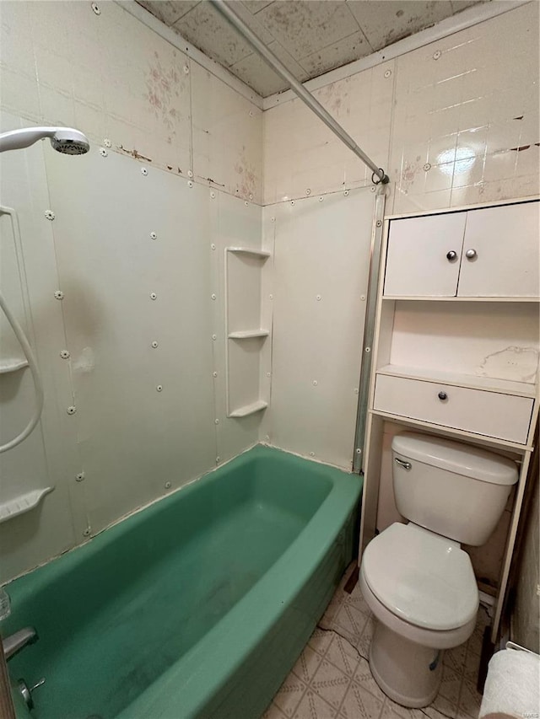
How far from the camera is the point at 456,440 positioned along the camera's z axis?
1.40 m

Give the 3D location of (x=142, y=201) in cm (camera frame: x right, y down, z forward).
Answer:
(-50, -62, 122)

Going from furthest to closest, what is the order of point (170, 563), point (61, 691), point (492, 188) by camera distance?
point (170, 563)
point (492, 188)
point (61, 691)

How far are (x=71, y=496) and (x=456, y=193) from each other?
1.93 meters

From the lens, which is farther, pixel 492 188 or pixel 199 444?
pixel 199 444

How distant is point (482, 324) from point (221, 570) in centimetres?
164

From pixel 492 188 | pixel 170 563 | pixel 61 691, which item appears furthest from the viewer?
pixel 170 563

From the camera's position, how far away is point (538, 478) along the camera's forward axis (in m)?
1.19

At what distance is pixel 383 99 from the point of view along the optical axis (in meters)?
1.38

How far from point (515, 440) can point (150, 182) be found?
1.68 m

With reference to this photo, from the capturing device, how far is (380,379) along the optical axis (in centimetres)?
135

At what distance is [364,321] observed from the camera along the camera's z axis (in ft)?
5.14

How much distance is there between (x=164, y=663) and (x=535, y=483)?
1.56 m

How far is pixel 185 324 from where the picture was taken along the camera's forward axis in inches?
57.6

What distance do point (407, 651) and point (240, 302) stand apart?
1.63 meters

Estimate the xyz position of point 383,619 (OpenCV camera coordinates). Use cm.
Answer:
(37, 86, 102)

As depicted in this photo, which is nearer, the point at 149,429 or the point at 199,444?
the point at 149,429

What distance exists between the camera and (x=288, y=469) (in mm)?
1843

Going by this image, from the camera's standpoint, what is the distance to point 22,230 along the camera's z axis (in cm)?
94

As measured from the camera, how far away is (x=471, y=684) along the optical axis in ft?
3.84

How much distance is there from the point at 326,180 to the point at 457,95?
589 mm

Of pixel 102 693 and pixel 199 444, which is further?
pixel 199 444

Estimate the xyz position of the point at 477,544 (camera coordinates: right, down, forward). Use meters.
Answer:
(0.85, 0.76, 1.27)
